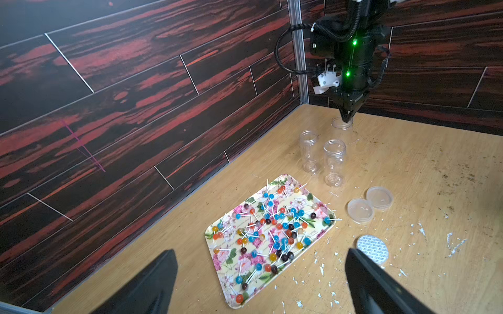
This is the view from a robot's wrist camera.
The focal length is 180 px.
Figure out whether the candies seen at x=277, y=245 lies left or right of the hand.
right

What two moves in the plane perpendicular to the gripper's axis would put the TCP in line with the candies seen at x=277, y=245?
right: 5 centimetres, down: 27 centimetres

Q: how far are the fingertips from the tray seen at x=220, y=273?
roughly 37 centimetres

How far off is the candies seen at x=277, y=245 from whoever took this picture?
roughly 41 centimetres

